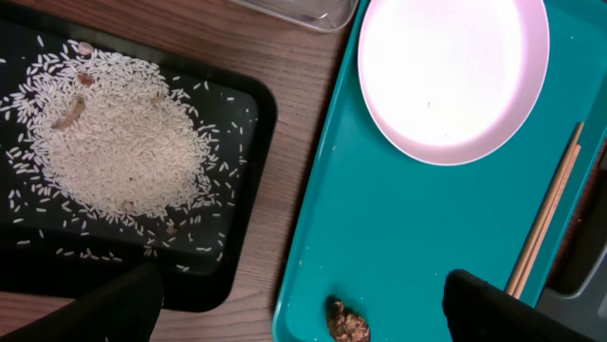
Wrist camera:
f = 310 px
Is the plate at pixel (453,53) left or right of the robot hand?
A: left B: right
B
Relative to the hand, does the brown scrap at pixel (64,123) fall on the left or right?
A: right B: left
B
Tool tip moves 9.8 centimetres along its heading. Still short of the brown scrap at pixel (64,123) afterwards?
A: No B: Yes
B
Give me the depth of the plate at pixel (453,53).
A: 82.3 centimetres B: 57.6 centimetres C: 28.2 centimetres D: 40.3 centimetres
C
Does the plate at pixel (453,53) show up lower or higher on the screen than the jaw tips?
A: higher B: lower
A
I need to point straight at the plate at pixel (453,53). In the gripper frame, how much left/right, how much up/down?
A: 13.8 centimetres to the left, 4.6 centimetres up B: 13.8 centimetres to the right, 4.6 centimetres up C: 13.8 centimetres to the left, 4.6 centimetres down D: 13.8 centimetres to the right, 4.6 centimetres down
B
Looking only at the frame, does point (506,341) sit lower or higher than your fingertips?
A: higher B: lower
B
